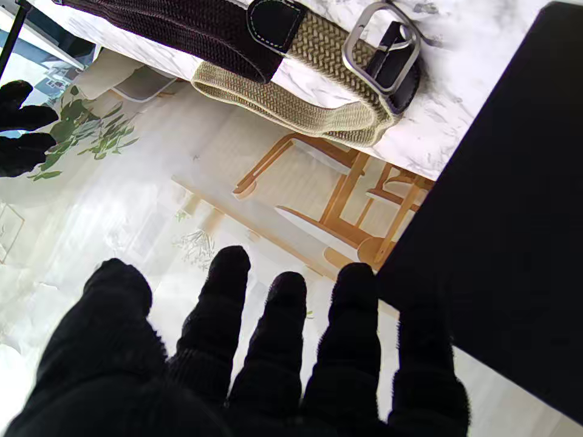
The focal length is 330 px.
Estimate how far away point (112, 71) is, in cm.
92.5
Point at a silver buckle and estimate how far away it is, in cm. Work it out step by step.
Pixel: (368, 79)
Edge pixels: (355, 25), (410, 67)
Span in the image = sqrt((410 - 355)**2 + (67 - 25)**2) = 69 px
Real span ~ 4.3 cm
Distance from the camera = focal length * real span / span in the image = 330 * 4.3 / 69 = 20.6 cm
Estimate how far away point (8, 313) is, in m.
0.780
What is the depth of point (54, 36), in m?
1.439
